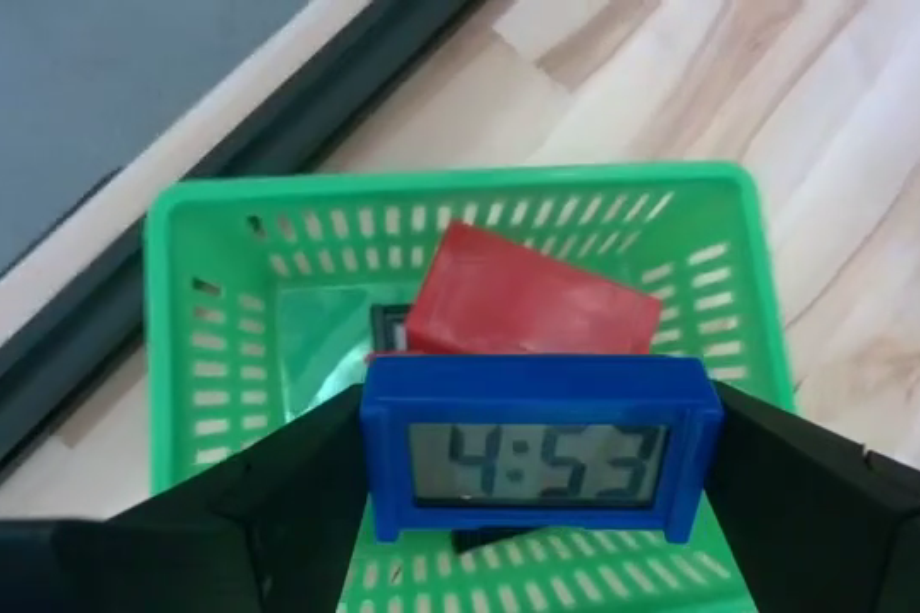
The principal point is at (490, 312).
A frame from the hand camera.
Q: x, y, z in inches of the blue plastic rectangular clock relative to the camera (x right, y up, z backward)?
A: (0.2, -0.9, -3.7)
